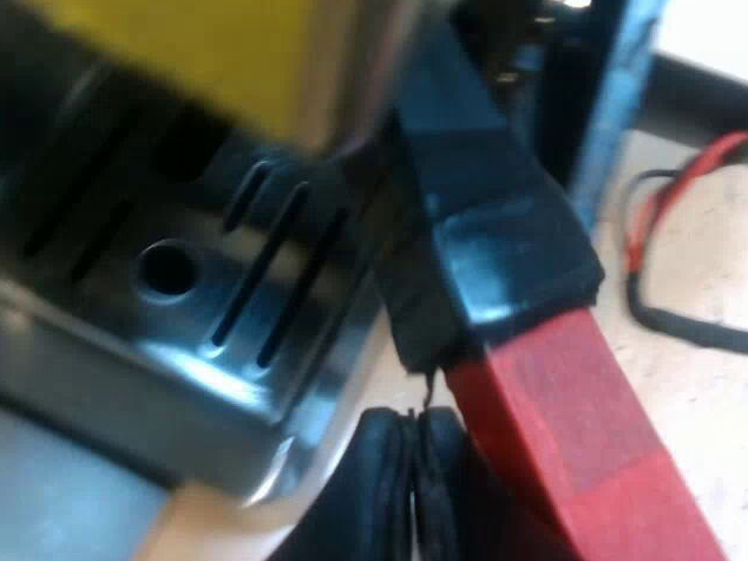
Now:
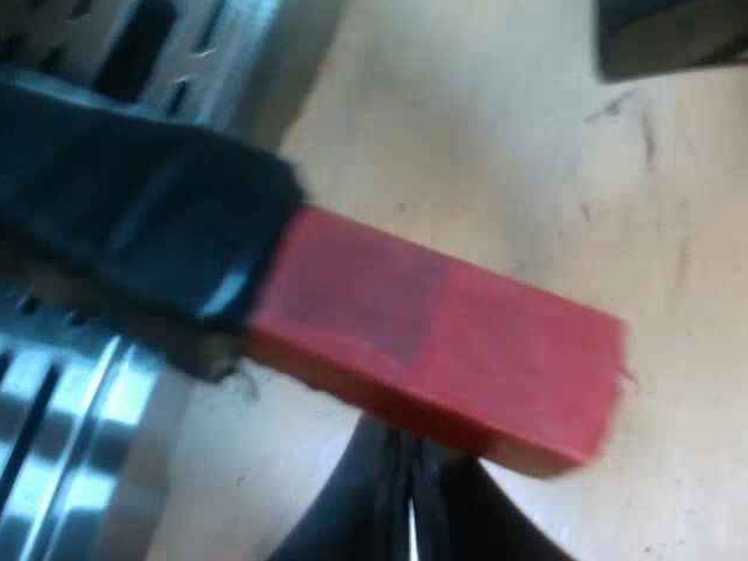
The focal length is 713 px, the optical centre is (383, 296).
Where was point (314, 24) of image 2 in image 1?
out of view
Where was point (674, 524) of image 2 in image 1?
out of view
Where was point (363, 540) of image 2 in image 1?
on the gripper
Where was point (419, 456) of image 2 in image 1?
on the gripper
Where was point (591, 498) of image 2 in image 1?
[730, 422]
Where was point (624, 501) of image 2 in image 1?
out of view
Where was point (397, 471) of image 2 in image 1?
on the gripper
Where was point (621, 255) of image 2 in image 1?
out of view
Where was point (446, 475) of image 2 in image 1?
on the gripper
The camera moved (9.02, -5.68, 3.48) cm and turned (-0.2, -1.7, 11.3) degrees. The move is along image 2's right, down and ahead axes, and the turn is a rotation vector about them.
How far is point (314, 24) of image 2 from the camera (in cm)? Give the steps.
In image 1: out of view, so can't triangulate
Depth by eye ≈ 33.6 cm
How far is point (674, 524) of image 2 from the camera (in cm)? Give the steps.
In image 1: out of view, so can't triangulate
Depth by eye ≈ 28.3 cm
